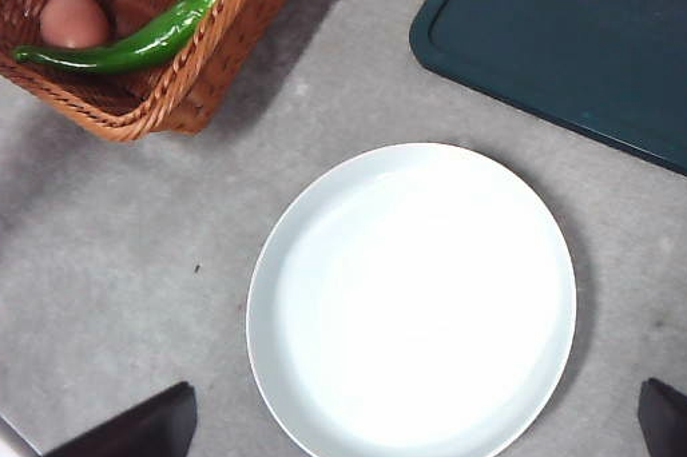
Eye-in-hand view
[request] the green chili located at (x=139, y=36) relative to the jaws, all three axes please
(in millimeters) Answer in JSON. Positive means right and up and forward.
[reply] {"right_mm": -186, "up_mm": 62, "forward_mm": 329}
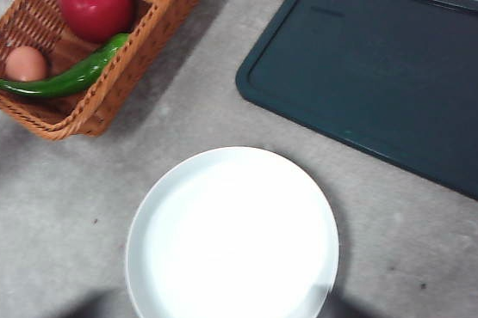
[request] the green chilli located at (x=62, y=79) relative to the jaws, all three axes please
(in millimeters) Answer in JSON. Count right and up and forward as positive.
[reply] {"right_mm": -164, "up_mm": 47, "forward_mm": 337}
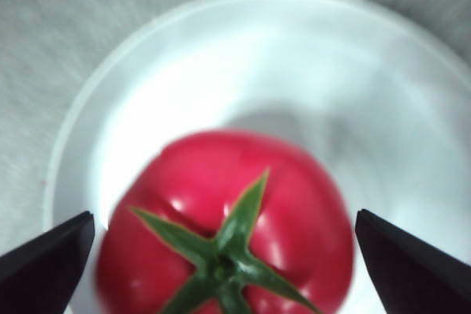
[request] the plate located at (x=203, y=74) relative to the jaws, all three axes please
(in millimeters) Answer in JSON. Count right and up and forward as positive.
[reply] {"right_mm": -10, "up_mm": 41, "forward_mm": 52}
